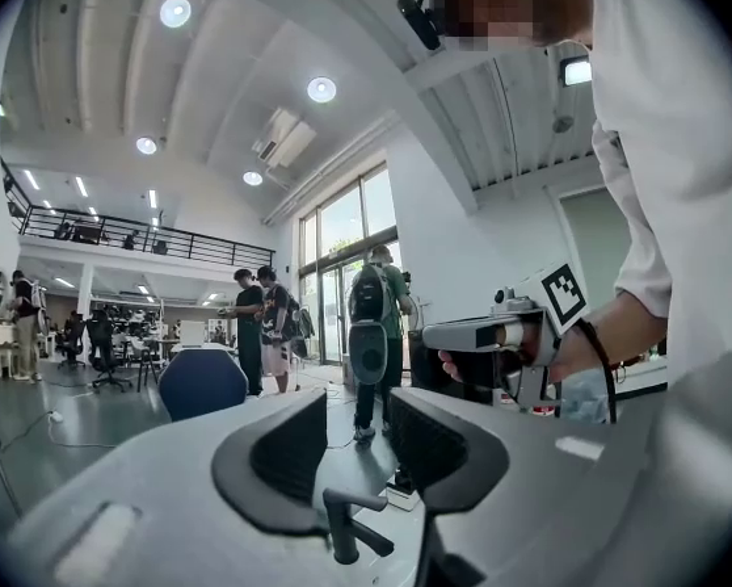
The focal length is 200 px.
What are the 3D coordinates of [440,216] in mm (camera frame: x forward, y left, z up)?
(2906, -1163, 1204)

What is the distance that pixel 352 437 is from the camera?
4.748 feet

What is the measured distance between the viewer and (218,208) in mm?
4790

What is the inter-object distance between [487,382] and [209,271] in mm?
6022

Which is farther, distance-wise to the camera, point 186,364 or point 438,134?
point 438,134

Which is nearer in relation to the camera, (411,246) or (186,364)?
(186,364)

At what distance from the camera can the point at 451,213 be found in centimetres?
278.5

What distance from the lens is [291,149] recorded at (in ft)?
12.999

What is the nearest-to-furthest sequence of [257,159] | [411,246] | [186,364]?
1. [186,364]
2. [411,246]
3. [257,159]

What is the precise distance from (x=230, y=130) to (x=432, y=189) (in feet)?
16.659

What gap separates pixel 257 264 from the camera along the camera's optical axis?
5.661 metres

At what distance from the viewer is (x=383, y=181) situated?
403.5cm

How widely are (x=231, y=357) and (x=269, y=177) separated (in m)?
5.469

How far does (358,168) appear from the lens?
4.172 meters

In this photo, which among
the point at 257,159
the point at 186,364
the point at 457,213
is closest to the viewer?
the point at 186,364

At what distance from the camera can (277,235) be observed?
6.033 meters

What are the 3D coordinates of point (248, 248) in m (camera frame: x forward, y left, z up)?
(5.469, 3.617, 1.399)

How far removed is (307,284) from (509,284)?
4.614 m

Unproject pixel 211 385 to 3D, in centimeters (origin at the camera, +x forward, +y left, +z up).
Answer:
(78.5, 77.4, -46.9)

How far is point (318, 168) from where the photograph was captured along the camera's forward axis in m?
4.310

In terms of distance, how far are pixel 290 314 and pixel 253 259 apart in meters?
4.445

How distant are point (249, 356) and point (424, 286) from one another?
106.19 inches
